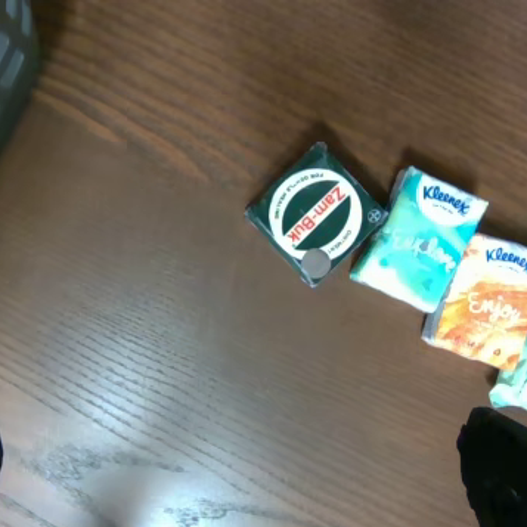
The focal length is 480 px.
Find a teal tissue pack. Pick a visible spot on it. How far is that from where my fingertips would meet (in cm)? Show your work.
Where the fingertips would meet: at (220, 436), depth ≈ 9.5 cm
Teal tissue pack: at (409, 260), depth ≈ 28.0 cm
Forward = object depth − fingertip depth = 28.0 − 9.5 = 18.5 cm
Right of the fingertips ≈ 10.9 cm
Down from the fingertips ≈ -3.7 cm
Total distance = √(forward² + right² + down²) = √(18.5² + 10.9² + (-3.7)²) = 21.8 cm
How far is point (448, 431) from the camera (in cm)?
31.7
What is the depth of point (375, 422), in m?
0.317
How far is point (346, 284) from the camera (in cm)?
31.2
